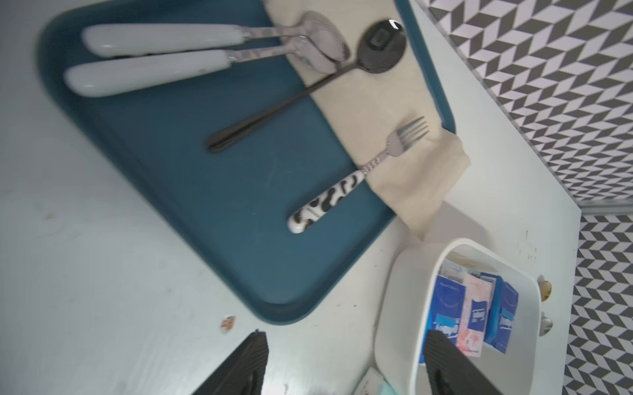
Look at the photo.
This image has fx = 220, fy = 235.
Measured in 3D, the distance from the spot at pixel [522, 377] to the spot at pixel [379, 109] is fifteen inches.
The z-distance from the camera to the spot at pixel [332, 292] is nine inches.
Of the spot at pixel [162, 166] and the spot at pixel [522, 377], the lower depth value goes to the spot at pixel [162, 166].
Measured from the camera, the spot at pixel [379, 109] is nine inches away.
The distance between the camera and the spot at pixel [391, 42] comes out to eight inches.
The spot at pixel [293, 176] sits eight inches from the camera.
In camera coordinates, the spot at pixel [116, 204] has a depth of five inches.
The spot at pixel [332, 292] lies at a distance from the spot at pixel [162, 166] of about seven inches.
